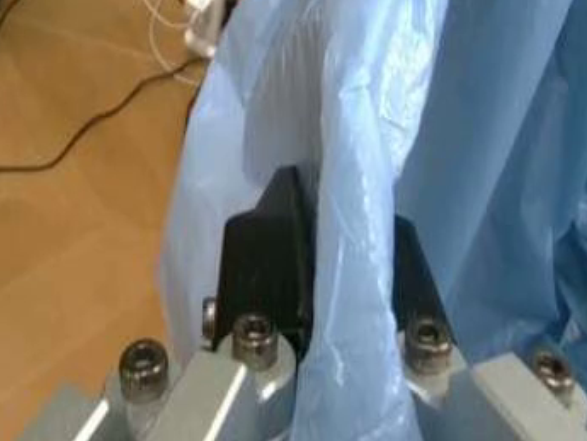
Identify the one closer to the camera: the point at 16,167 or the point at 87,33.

The point at 16,167.

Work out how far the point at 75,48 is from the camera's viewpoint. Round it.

1.21 meters.

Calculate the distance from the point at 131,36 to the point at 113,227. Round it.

0.43 meters.

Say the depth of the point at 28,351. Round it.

0.86 meters.

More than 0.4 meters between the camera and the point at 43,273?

Yes.

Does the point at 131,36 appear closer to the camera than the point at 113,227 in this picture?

No.

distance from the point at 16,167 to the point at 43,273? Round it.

0.19 meters.

